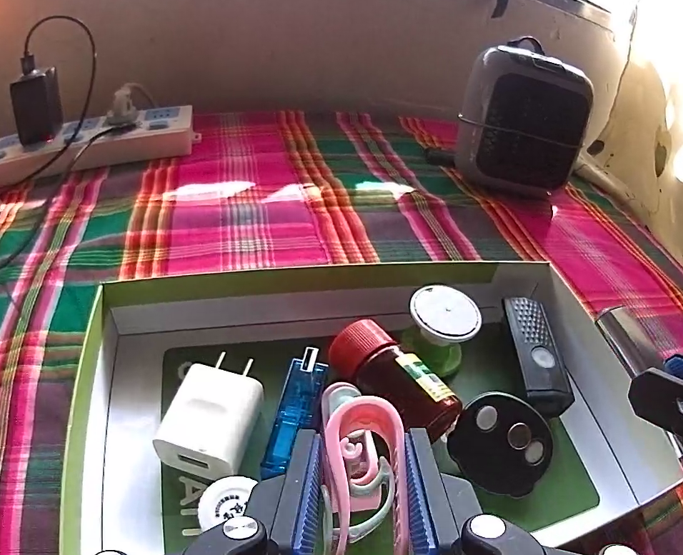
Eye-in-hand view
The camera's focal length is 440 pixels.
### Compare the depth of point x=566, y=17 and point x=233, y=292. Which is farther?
Point x=566, y=17

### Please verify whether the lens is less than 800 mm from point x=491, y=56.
Yes

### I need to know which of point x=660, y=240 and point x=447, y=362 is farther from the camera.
Point x=660, y=240

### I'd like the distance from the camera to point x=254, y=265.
258 mm

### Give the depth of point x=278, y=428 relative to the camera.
152 mm

